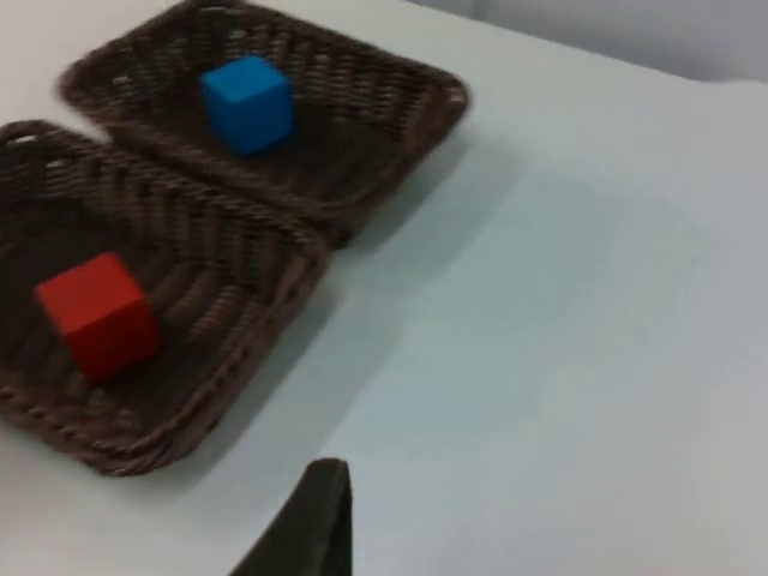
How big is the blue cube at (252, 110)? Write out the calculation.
Actual span ≈ 7.1 cm
Endpoints: (231, 62), (269, 146)
Span in pixels = √((269 − 231)² + (146 − 62)²) = 92 px
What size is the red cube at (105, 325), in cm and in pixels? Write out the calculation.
Actual span ≈ 6.6 cm
Endpoints: (77, 268), (125, 366)
Span in pixels = √((125 − 77)² + (366 − 268)²) = 109 px
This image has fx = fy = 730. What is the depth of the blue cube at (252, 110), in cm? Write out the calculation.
Distance = focal length × actual span ÷ span in pixels = 730 × 7.1 ÷ 92 = 56.3 cm
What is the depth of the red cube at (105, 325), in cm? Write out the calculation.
Distance = focal length × actual span ÷ span in pixels = 730 × 6.6 ÷ 109 = 44.2 cm
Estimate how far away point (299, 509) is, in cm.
9.6
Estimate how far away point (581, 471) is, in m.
0.42
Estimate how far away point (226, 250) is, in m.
0.50
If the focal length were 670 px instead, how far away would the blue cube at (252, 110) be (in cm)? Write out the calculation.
Distance = focal length × actual span ÷ span in pixels = 670 × 7.1 ÷ 92 = 51.7 cm
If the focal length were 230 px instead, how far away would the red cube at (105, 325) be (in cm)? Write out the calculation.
Distance = focal length × actual span ÷ span in pixels = 230 × 6.6 ÷ 109 = 13.9 cm
